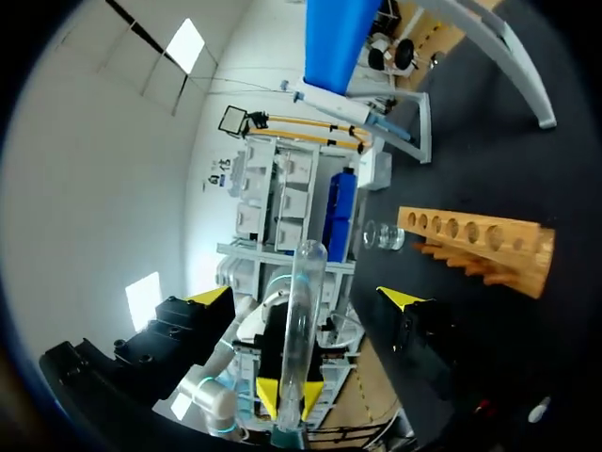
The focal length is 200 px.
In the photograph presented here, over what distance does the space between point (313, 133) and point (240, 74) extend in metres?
1.510

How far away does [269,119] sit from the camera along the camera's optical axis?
189.2cm

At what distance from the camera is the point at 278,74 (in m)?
2.247

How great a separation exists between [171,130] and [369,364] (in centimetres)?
352.2

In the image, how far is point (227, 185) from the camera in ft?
7.802

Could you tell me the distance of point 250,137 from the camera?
1.786 m

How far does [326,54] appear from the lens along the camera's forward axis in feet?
0.589

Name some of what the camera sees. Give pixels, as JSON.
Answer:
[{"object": "beaker", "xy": [381, 235]}]

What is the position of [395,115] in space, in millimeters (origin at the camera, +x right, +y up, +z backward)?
(276, 317, -499)

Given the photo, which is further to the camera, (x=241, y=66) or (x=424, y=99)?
(x=241, y=66)

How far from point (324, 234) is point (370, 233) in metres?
1.933

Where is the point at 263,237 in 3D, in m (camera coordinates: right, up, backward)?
(-0.415, -0.182, -1.972)

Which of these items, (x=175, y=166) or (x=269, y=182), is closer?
(x=269, y=182)

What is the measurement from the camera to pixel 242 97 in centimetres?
226.3

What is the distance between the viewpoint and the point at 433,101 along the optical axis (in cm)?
29.9

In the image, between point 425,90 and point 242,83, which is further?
point 242,83

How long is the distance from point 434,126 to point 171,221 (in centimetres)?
273.9

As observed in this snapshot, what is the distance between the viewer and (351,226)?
184.3 centimetres
